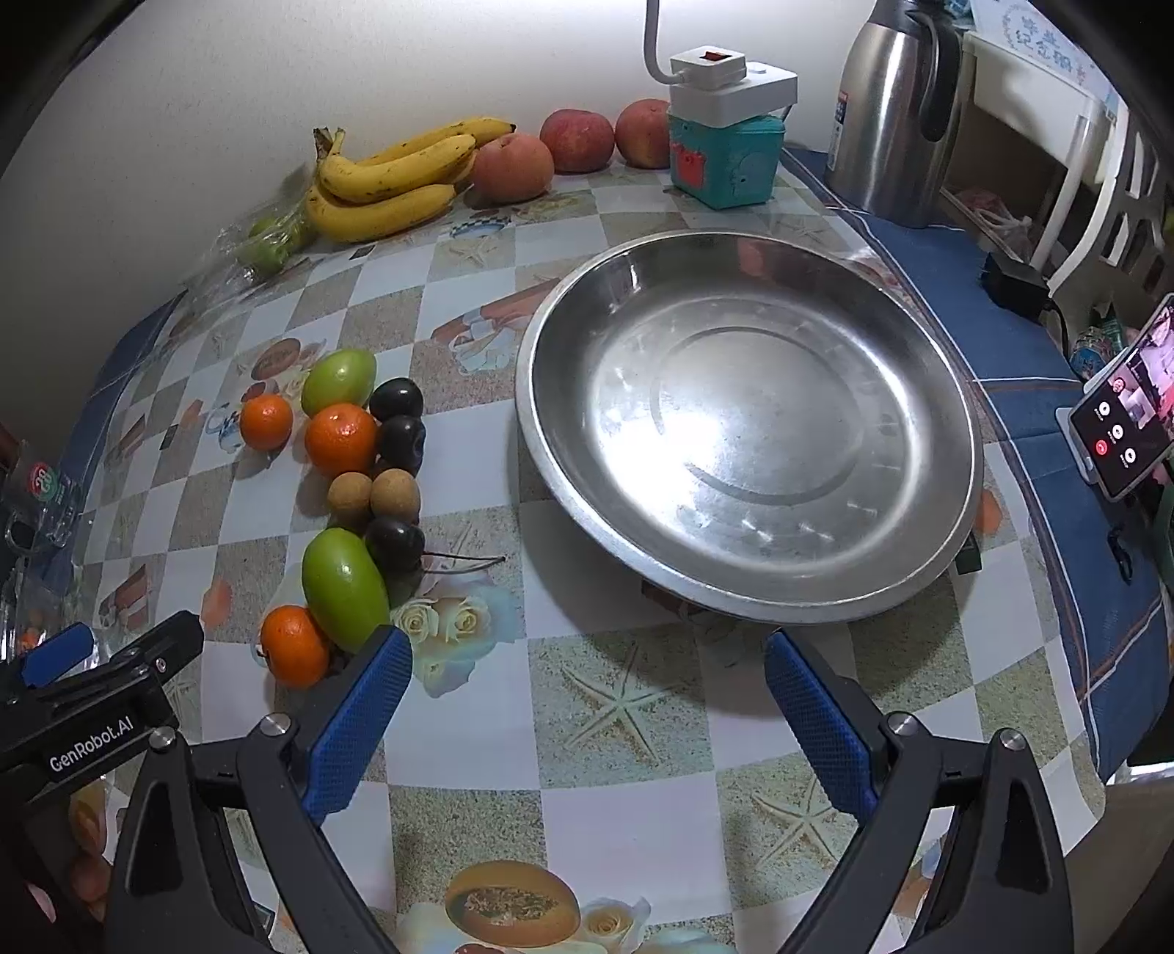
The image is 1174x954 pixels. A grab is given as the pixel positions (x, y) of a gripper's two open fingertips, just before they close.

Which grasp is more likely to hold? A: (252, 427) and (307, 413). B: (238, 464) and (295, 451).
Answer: A

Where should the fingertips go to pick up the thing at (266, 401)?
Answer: [[247, 465], [303, 396]]

